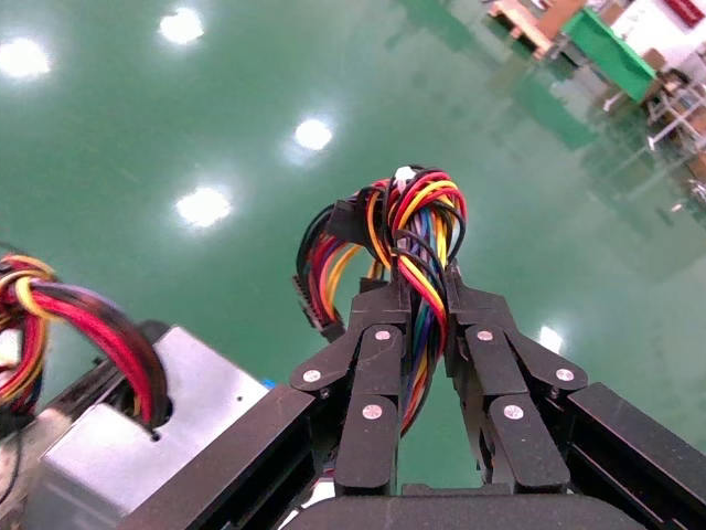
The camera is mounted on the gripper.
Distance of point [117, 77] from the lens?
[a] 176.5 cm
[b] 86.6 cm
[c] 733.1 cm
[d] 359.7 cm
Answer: [a]
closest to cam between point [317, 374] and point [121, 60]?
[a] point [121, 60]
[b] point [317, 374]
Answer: [b]
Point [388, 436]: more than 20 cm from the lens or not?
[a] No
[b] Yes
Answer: [a]
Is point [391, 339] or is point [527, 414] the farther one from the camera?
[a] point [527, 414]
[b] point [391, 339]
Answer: [b]
